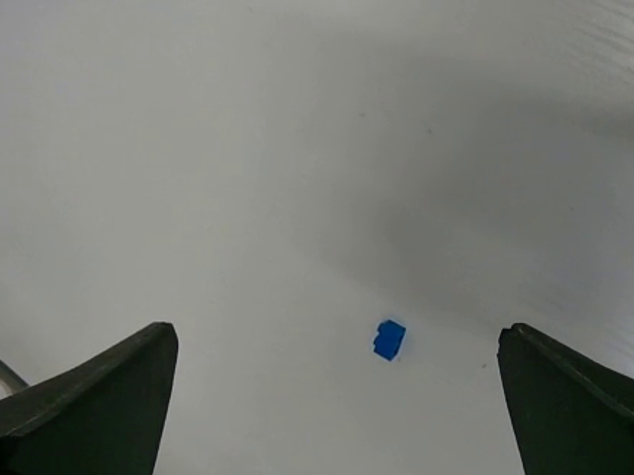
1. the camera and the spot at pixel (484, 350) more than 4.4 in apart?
yes
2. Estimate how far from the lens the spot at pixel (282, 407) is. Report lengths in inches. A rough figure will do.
around 13 in
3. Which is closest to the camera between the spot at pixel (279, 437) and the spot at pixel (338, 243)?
the spot at pixel (338, 243)
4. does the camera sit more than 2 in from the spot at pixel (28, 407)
yes
